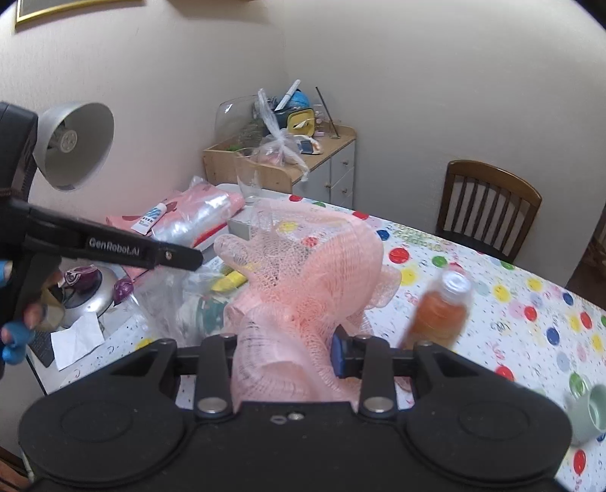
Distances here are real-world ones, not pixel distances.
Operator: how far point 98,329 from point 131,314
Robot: 74 mm
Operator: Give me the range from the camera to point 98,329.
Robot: 406 mm
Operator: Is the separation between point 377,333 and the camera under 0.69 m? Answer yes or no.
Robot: Yes
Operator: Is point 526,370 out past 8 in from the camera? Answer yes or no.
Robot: Yes
